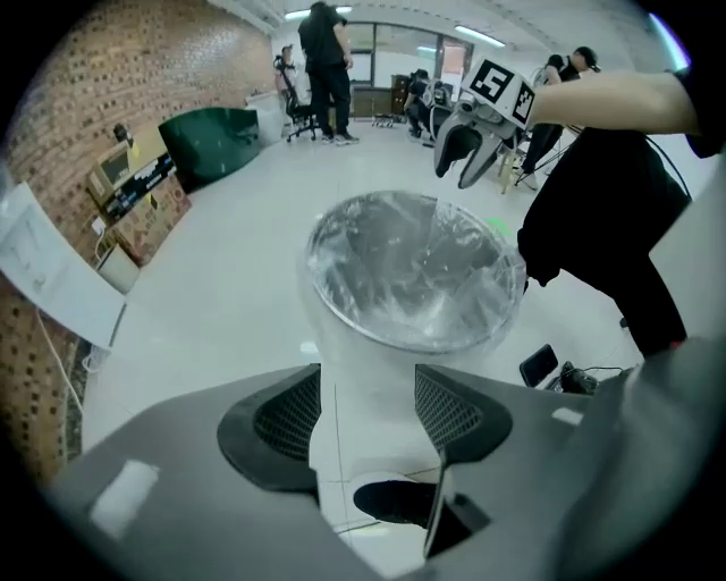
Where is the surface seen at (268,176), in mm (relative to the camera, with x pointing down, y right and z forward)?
(-792, -714, 1025)

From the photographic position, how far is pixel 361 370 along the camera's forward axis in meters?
0.38

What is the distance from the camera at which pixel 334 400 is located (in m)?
0.34

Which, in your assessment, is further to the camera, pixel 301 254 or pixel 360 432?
pixel 301 254

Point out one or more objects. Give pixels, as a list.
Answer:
- bin (363,346)

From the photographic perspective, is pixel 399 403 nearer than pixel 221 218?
Yes

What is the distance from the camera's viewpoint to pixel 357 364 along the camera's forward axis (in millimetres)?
385

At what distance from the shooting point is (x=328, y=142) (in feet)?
4.78

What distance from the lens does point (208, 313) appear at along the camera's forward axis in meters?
0.44

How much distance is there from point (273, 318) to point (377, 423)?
37.6 centimetres

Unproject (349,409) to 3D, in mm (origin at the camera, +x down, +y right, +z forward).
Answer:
(274, -37, 330)

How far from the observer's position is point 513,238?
0.67m

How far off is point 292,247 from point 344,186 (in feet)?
1.65

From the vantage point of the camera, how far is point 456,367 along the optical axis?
15.12 inches

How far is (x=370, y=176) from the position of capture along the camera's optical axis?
0.94 metres

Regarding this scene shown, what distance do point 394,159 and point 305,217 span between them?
929mm

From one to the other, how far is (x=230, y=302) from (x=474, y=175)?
694 millimetres

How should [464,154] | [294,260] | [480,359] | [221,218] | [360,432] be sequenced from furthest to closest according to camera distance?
[221,218], [294,260], [480,359], [360,432], [464,154]
